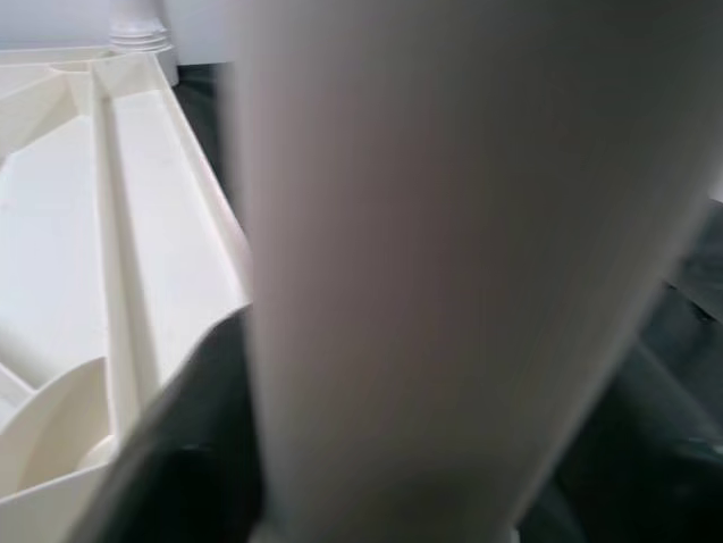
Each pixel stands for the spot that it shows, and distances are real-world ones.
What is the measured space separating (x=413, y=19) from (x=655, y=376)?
0.056 metres

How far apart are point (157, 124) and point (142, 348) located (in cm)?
22.0

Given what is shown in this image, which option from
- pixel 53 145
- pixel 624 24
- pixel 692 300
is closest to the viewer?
pixel 624 24

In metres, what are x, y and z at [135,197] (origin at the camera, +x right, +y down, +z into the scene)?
(-0.120, -0.040, 0.244)

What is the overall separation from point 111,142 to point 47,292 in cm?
15.2

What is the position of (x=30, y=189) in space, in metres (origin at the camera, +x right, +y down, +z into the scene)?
(-0.191, -0.047, 0.264)

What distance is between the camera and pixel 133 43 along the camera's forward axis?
0.399 m

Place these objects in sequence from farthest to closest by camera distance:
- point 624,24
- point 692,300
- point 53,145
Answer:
point 53,145 → point 692,300 → point 624,24

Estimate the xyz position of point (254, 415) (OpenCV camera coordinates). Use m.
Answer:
(-0.014, 0.019, 0.061)

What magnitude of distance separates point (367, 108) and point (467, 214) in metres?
0.015

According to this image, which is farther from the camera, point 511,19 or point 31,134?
point 31,134

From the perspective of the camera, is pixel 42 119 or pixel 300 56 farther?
pixel 42 119

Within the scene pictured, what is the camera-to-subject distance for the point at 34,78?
36.0 centimetres

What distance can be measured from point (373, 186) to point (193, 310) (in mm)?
140

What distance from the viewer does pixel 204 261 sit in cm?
19.5

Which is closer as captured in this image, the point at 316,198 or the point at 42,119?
the point at 316,198

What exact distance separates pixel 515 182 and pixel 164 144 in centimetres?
29.3

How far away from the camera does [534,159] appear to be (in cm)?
4.6

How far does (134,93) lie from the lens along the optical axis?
0.378 m

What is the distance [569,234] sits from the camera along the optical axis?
0.163 ft

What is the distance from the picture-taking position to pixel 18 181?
0.890ft

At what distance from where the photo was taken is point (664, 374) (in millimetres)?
64

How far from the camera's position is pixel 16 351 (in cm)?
16.0
